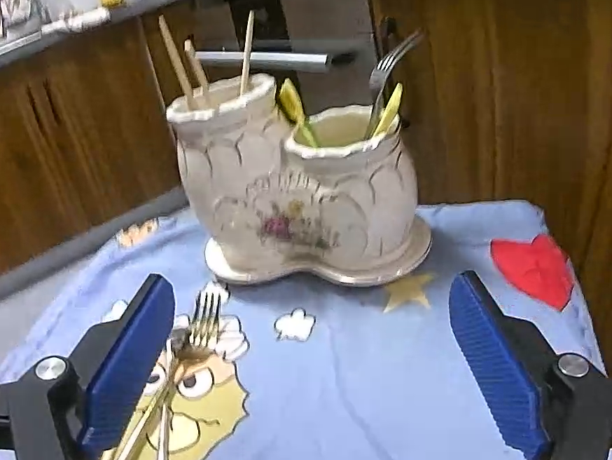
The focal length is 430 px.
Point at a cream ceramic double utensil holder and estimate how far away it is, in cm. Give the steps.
Pixel: (279, 205)
Endpoints: (193, 208), (410, 155)
Apparent size = sqrt((410 - 193)^2 + (208 - 155)^2) = 223 px
Physical size: about 15.9 cm
Depth = focal length * physical size / apparent size = 430 * 15.9 / 223 = 30.7 cm
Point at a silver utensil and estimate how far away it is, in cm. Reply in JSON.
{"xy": [384, 66], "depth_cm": 30.5}
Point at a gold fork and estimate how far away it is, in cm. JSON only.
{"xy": [202, 335], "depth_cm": 30.0}
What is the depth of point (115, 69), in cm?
130.8
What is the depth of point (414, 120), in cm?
55.8
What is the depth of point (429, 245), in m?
0.31
